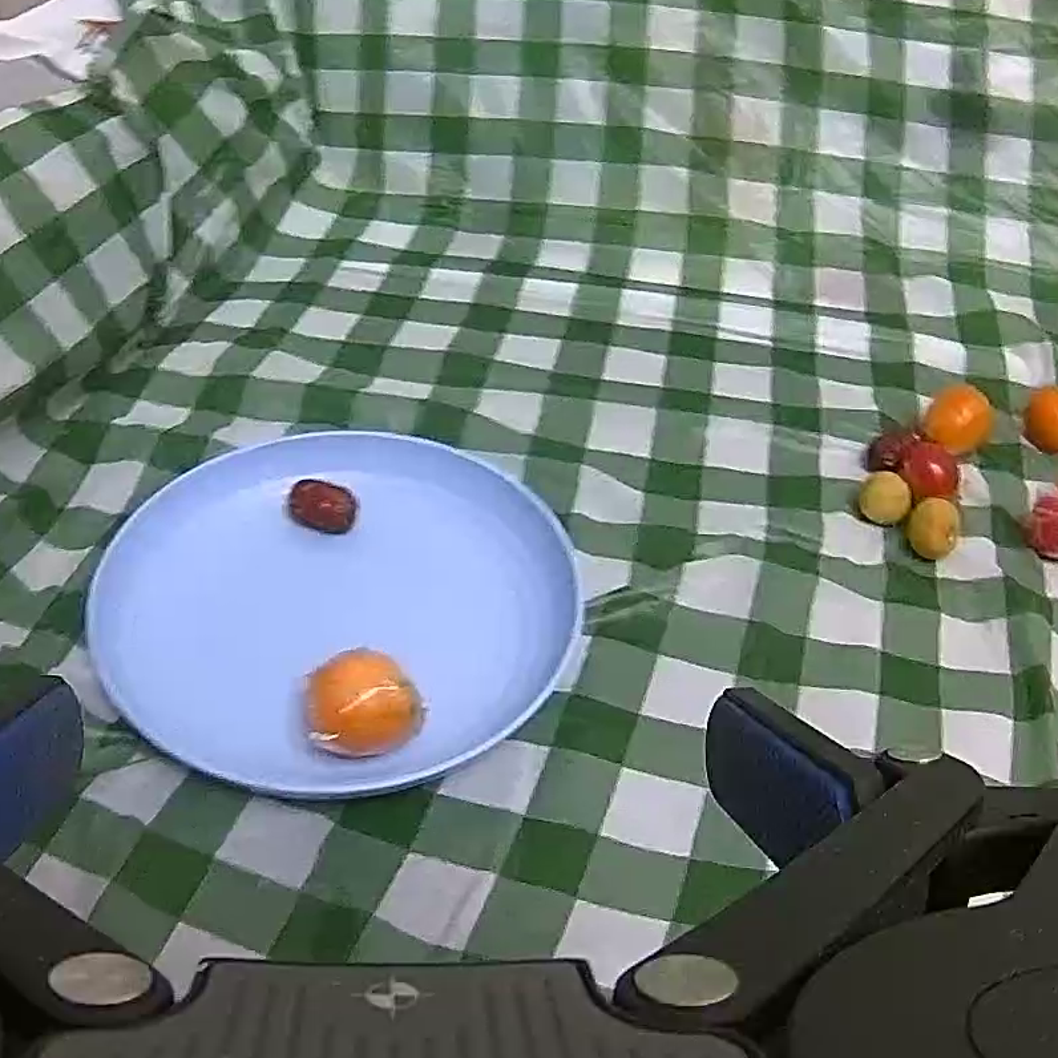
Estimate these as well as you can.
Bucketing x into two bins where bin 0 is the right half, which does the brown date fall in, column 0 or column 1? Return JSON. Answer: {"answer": "column 1"}
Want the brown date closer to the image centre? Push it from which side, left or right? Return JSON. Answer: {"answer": "left"}
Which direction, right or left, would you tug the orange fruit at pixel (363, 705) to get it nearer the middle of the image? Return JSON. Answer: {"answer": "right"}
